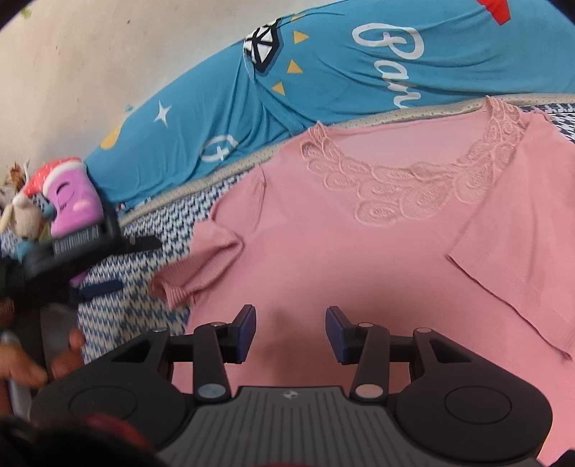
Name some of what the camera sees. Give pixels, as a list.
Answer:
- small pale plush (22, 216)

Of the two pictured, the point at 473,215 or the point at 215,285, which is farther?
the point at 215,285

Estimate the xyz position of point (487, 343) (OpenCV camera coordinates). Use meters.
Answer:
(0.118, 0.056, 0.120)

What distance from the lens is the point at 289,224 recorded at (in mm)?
247

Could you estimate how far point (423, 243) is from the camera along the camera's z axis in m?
0.179

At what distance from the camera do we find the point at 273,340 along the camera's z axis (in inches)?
7.46

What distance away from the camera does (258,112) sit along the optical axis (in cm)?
33.1

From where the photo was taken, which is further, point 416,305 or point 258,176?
point 258,176

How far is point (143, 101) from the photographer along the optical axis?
43.8 centimetres

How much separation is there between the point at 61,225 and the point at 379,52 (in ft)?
2.104

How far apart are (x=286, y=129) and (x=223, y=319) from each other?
10.23 inches

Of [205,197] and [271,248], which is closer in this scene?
[271,248]

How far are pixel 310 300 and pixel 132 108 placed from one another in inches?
21.99

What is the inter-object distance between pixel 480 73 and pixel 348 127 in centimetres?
19.9

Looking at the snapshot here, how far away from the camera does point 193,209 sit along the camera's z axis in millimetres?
368

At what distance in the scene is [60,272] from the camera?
0.421 feet

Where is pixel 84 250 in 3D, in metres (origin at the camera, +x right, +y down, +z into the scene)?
(-0.128, 0.001, 0.131)

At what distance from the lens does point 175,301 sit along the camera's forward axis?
9.66 inches
